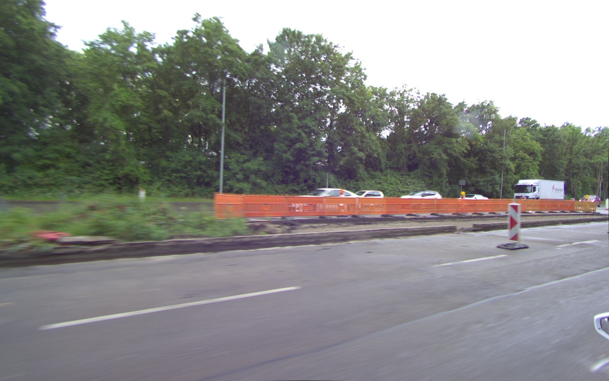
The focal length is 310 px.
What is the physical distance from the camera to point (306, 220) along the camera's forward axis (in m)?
14.6

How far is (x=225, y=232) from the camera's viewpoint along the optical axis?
860 centimetres

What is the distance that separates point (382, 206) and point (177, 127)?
993 inches

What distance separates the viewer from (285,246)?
8.74 m

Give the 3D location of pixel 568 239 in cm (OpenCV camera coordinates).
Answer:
(864, 148, 1032)

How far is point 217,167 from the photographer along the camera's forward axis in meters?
30.3

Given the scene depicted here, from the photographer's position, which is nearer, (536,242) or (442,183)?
(536,242)

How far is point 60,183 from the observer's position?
72.2 ft

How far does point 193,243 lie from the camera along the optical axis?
7975mm

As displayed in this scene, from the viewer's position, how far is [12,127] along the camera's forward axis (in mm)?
22456

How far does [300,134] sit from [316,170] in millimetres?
4636

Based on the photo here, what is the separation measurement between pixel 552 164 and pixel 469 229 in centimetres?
6071

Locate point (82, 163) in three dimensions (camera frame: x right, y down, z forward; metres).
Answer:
(-17.27, -2.15, 24.06)

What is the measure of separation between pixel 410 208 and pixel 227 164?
61.9 ft

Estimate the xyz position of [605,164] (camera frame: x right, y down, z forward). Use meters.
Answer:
(74.99, -6.83, 78.52)

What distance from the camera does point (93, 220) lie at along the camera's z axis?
287 inches

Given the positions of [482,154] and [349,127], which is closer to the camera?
[349,127]

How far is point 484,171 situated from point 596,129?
3225 cm

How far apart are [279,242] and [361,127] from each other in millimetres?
26071

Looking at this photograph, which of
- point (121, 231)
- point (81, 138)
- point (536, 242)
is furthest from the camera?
point (81, 138)

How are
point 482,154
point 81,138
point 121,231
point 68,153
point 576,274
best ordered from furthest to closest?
point 482,154, point 81,138, point 68,153, point 121,231, point 576,274

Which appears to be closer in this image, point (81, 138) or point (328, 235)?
point (328, 235)

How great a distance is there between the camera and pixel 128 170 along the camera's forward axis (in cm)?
2393
